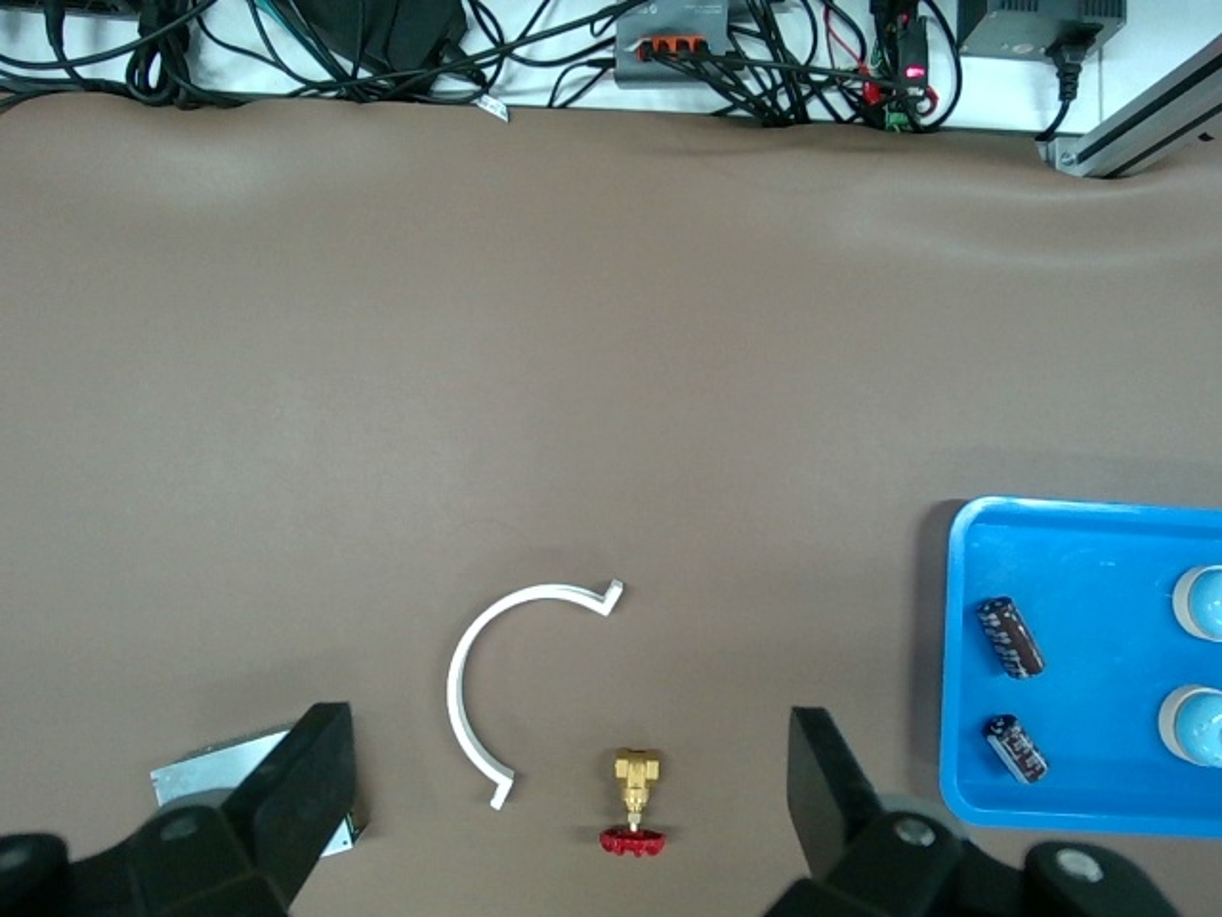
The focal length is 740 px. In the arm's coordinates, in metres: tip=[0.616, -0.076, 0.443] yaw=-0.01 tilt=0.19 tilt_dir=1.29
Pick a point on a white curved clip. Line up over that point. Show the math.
White curved clip: at (566, 593)
Going straight down, the gripper lands at: (578, 598)
Gap right in the image ≈ -0.010 m
Gap up in the image ≈ 0.005 m
Image right, in the arm's axes = (cos(yaw), sin(yaw)) = (cos(-0.01), sin(-0.01)) = (1.000, -0.010)
Image up, in the arm's axes = (-sin(yaw), cos(yaw)) = (0.010, 1.000)
Move = gap right × image right + gap up × image up = -0.010 × (1.000, -0.010) + 0.005 × (0.010, 1.000) = (-0.010, 0.005) m
Target = tip + move = (0.616, -0.076) + (-0.010, 0.005) = (0.606, -0.071) m
Distance to move = √((-0.010)² + 0.005²) = 0.011 m
Lined up to begin with (within 0.02 m)? 0.011 < 0.02, so yes
